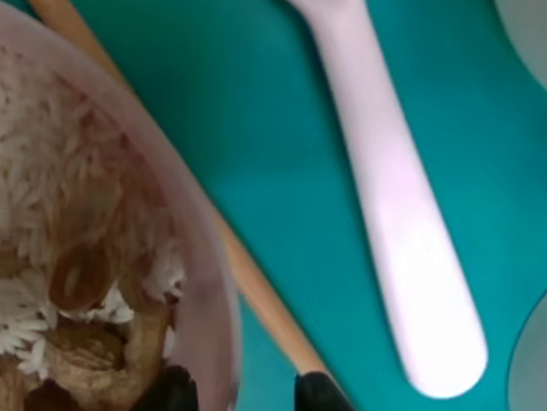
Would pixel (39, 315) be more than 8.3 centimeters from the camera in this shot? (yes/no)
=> Yes.
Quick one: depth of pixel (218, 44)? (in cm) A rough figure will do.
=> 13
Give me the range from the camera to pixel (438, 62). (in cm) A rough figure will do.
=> 14
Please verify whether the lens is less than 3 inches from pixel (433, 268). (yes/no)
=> No.
